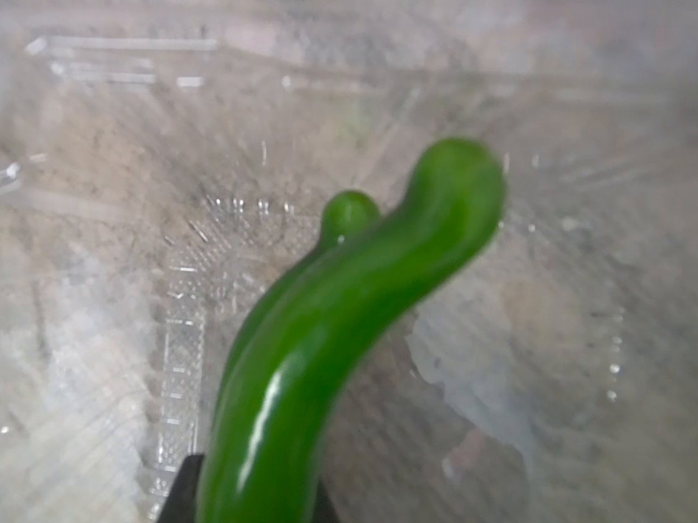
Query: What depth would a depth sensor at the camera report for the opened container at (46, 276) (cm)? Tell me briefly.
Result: It's about 9.1 centimeters away.
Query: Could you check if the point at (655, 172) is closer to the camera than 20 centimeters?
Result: Yes
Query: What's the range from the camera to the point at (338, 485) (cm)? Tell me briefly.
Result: It's 10.1 centimeters away.
